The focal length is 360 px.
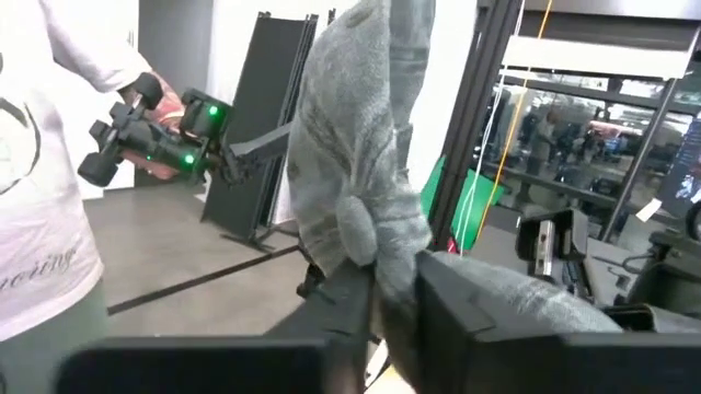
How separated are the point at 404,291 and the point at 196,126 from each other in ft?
1.434

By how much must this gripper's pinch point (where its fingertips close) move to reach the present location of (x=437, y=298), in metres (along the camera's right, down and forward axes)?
(0.006, 0.002, -0.037)

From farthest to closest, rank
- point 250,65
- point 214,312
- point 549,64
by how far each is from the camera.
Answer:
point 549,64
point 250,65
point 214,312

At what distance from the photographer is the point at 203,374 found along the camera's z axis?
0.116 ft

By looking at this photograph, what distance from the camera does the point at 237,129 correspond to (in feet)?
9.674

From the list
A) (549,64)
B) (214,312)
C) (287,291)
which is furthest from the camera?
(549,64)

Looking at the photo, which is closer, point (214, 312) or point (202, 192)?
point (214, 312)

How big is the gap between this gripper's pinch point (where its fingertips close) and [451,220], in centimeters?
54.9

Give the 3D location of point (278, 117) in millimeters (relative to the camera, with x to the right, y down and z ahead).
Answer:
(-614, -624, 2781)

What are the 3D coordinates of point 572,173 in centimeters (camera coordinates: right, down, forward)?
(205.2, -22.7, 336.4)

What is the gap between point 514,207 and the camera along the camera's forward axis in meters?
3.641

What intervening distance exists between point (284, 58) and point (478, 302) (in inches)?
116.72

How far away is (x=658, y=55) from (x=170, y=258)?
411.8 cm

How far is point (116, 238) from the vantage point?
2.549 m

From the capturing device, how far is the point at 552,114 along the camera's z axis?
337.7 cm

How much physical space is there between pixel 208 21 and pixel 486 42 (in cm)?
350.8

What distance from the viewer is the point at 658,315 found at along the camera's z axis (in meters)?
0.255

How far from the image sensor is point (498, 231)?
1437 mm

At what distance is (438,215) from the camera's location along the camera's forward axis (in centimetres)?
62.8

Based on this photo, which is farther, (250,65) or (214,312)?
(250,65)

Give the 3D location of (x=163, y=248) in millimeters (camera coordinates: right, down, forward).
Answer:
(-1392, 372, 2539)

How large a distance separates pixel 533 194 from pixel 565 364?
3915 millimetres

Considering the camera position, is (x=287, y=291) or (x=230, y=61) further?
(x=230, y=61)

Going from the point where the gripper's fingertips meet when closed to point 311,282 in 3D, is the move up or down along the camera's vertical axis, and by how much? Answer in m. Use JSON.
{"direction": "down", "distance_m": 0.182}

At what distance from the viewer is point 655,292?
273 millimetres

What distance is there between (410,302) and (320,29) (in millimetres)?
3023

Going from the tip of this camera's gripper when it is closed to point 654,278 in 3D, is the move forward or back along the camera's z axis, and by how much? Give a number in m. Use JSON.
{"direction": "forward", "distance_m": 0.168}
